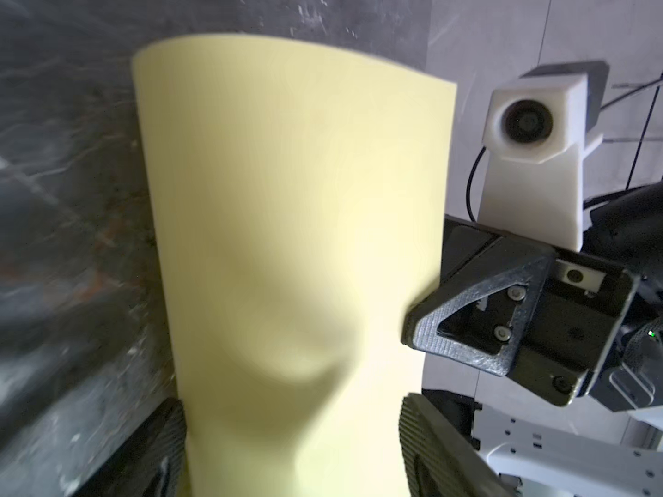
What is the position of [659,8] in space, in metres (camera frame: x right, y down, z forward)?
(0.485, -0.336, 0.518)

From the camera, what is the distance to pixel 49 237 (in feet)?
0.245

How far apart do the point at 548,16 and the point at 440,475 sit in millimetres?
715

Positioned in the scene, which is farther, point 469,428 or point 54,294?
point 469,428

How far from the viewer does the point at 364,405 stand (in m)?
0.126

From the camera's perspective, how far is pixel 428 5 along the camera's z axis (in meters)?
0.530

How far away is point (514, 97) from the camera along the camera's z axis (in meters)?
0.151

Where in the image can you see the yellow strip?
(283, 206)

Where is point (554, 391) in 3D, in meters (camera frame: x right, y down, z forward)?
(0.107, 0.065, 0.167)

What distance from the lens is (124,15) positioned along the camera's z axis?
0.084 meters

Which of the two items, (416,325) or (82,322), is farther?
(416,325)

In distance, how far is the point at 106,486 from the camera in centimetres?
5.8

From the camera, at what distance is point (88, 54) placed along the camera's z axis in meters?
0.077

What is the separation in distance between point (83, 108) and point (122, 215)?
0.031m

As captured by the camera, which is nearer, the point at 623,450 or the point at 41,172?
the point at 41,172

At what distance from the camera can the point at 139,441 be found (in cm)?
7.0

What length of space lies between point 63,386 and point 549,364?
20.3 cm

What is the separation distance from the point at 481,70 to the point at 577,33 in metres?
0.137
